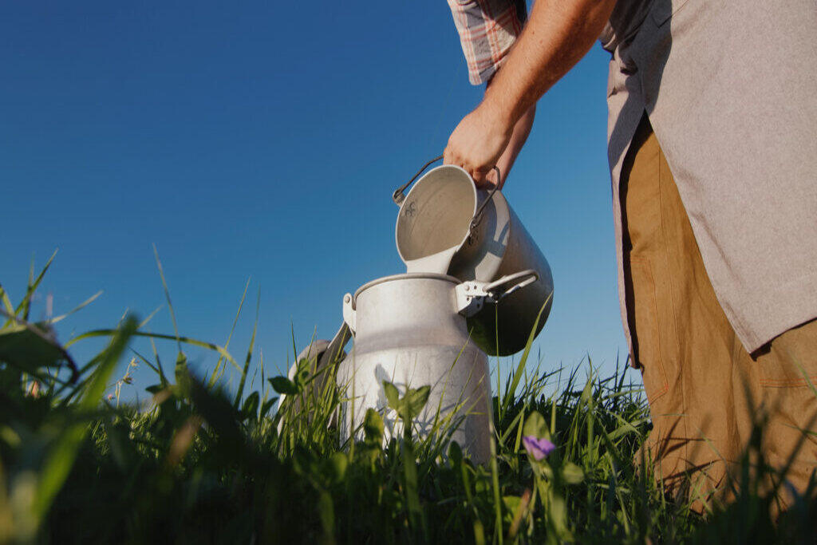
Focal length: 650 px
<question>So which is further, the milk can handle at (x=510, y=280) or the aluminum milk can at (x=422, y=353)?</question>
<answer>The milk can handle.</answer>
<question>Would a 14 cm slot accommodate the aluminum milk can at (x=422, y=353) widthwise? Answer yes or no.</question>
<answer>No.</answer>
